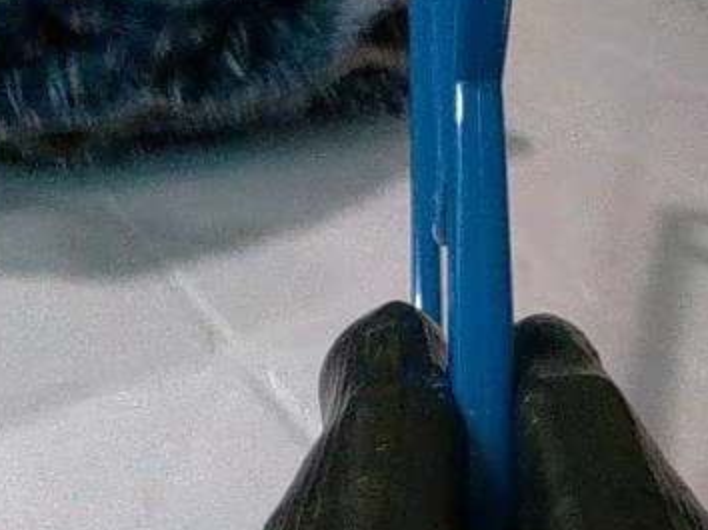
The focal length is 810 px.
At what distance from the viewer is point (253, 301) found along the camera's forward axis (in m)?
0.213

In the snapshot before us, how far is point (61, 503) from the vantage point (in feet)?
0.506

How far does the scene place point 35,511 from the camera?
6.01 inches

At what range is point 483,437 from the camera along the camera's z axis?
71mm

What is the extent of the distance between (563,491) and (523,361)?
1.8 centimetres

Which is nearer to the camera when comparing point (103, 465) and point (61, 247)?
point (103, 465)

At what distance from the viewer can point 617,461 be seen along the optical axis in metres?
0.063

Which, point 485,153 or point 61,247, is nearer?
point 485,153

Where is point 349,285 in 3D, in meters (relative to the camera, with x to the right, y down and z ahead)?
(-0.001, 0.006, 0.223)

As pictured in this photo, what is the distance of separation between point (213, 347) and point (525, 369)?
0.131 metres

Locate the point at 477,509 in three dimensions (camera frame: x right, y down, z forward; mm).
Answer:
(11, 21, 69)

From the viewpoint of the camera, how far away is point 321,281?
0.733 feet

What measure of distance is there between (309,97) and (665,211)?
5.13 inches

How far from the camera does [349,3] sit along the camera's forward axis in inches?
11.97

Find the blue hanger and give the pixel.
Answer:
(453,105)

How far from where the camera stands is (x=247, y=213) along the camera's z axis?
0.247 meters

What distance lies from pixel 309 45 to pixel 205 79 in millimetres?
40

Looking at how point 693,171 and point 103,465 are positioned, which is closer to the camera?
point 103,465
